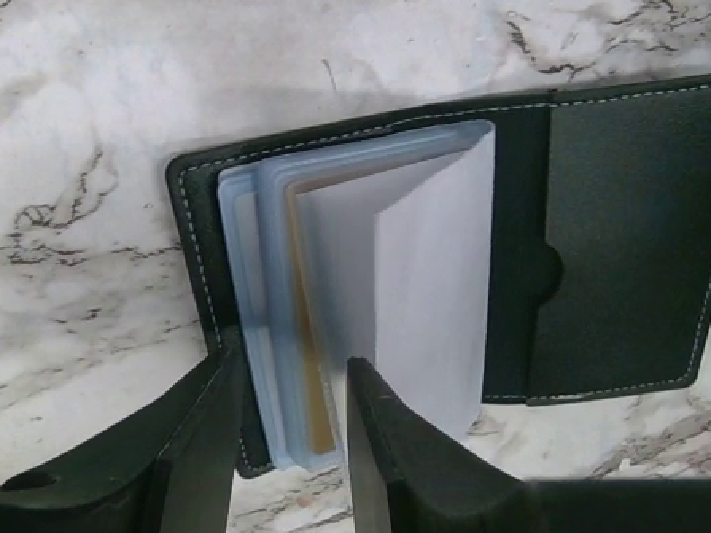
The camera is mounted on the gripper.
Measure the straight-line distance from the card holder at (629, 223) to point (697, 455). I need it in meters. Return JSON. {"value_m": 0.161}
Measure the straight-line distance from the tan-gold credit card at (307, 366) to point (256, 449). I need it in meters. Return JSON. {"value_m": 0.038}
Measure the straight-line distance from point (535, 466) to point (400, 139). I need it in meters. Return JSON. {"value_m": 0.156}
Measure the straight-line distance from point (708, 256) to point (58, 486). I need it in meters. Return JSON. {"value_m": 0.191}
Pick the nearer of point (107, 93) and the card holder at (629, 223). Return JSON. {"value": "point (107, 93)"}
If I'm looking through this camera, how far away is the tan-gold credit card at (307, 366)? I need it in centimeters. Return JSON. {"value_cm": 16.8}
